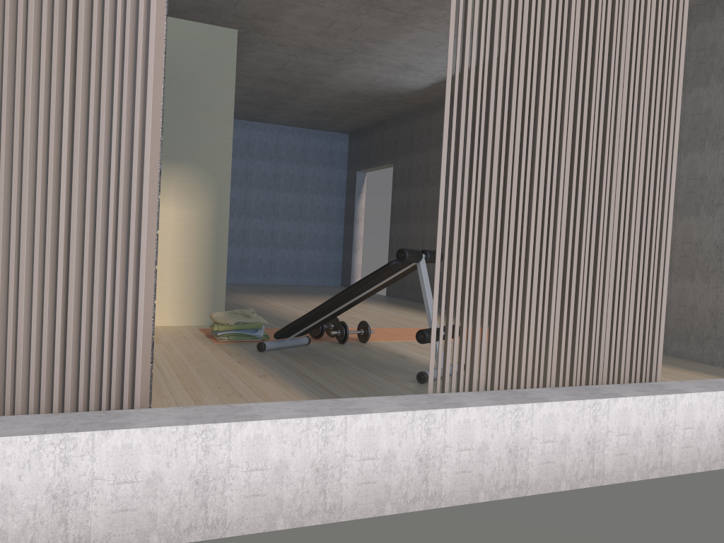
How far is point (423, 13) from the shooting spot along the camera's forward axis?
536 centimetres

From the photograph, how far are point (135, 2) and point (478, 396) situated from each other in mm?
1590

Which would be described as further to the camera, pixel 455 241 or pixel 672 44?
pixel 672 44

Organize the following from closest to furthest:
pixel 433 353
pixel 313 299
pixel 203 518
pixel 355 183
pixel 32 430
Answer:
1. pixel 32 430
2. pixel 203 518
3. pixel 433 353
4. pixel 313 299
5. pixel 355 183

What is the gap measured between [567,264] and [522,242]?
0.23 meters

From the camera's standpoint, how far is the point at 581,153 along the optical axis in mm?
2356

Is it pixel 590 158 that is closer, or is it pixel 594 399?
pixel 594 399

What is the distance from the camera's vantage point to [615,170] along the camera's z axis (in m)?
2.43

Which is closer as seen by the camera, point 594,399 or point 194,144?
point 594,399

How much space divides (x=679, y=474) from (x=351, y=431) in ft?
4.54

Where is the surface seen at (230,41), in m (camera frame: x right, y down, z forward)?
(-1.10, -1.94, 5.28)

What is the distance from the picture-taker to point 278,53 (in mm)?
6733

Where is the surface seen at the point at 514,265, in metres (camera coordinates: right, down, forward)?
(0.55, -0.02, 2.28)

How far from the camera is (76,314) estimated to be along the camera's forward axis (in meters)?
1.69

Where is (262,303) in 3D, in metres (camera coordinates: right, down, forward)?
(-1.19, 0.38, 7.48)

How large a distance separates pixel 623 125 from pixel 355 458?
1.63m

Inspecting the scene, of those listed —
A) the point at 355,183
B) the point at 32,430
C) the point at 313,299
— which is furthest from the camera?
the point at 355,183

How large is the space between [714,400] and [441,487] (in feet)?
4.03

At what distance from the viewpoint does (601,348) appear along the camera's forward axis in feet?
8.05

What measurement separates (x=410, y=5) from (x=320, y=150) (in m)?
6.09

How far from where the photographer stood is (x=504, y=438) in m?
2.03

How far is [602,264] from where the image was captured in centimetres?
243

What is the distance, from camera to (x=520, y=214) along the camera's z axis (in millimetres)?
2255
